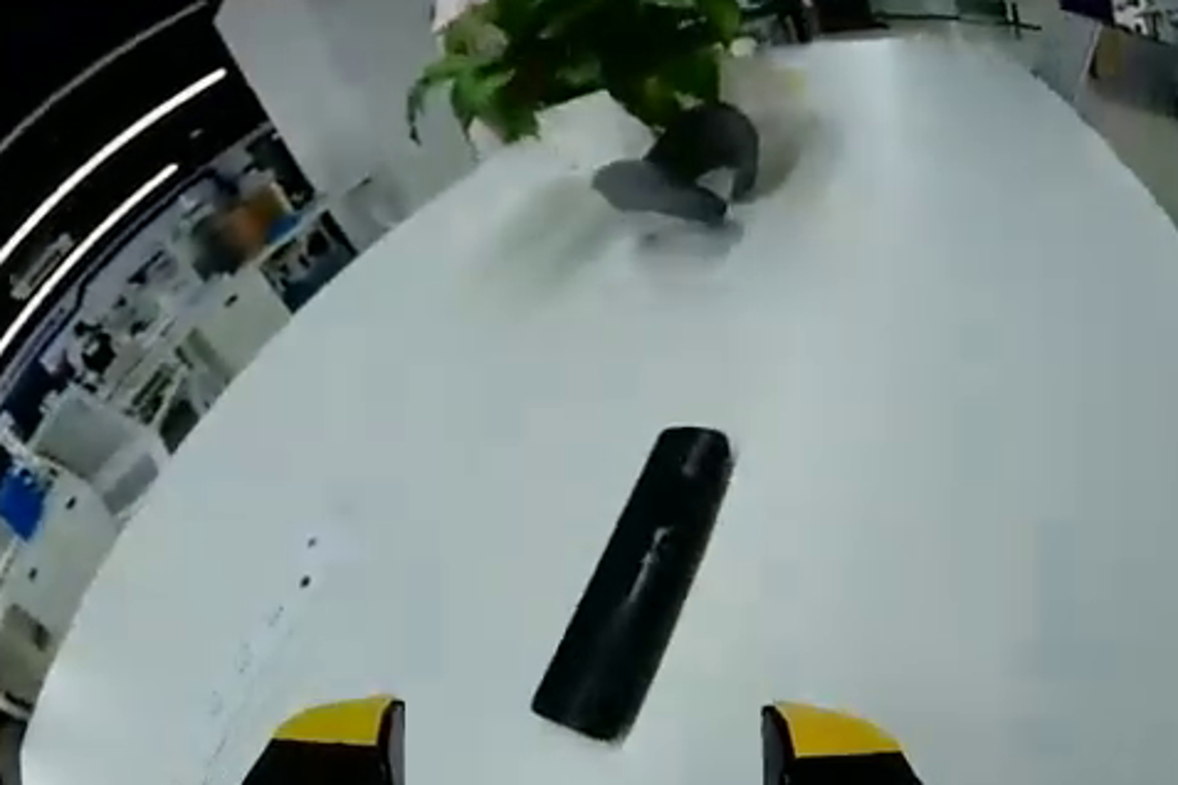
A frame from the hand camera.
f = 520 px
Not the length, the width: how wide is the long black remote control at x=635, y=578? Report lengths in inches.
1.6 in
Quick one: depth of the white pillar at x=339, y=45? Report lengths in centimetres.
183.6 cm
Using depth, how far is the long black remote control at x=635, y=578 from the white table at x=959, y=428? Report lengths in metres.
0.169 m
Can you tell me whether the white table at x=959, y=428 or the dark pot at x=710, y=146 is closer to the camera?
the white table
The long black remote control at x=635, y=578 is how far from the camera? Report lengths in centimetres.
21.4 cm
